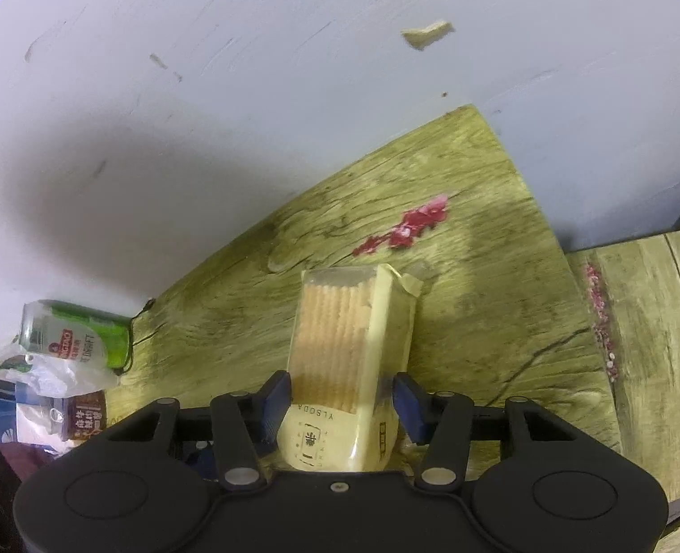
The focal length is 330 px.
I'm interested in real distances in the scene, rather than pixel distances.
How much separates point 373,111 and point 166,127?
0.438 feet

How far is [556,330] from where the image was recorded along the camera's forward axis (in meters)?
0.138

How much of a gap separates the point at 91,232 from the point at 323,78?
231mm

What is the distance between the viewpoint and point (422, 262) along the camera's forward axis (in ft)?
0.625

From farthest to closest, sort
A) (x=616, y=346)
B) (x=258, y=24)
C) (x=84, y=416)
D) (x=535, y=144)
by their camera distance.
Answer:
(x=84, y=416), (x=616, y=346), (x=535, y=144), (x=258, y=24)

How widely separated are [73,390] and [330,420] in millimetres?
418

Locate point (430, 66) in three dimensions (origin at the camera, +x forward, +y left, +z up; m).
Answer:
(0.172, -0.055, 0.130)

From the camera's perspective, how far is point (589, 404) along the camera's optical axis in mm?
118

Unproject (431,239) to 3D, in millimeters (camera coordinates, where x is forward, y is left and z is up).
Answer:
(192, -54, 22)

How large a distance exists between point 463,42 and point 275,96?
0.119m

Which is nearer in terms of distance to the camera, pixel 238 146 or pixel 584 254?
pixel 238 146

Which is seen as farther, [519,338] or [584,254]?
[584,254]

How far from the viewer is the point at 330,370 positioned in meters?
0.126

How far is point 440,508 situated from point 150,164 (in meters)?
0.244

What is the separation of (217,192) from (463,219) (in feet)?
0.585

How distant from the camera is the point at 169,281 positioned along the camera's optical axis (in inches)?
13.44

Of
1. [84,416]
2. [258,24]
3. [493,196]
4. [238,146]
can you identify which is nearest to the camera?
[258,24]

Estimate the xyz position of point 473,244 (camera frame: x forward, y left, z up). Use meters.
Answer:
(0.176, -0.074, 0.019)

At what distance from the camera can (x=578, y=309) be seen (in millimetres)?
134

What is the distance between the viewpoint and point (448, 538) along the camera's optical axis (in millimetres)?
39

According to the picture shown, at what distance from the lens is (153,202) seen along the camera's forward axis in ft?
0.758

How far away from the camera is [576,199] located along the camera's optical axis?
0.329 meters

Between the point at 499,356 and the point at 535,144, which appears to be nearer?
the point at 499,356
